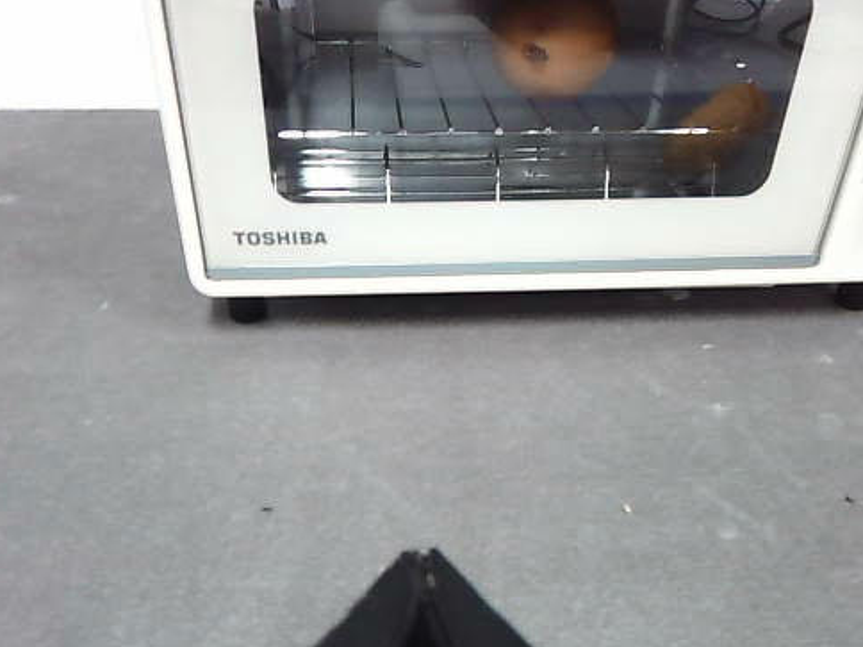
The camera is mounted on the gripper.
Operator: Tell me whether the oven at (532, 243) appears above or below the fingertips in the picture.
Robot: Above.
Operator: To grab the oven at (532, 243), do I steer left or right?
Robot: Right.
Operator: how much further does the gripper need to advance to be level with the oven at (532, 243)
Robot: 28.3 cm.
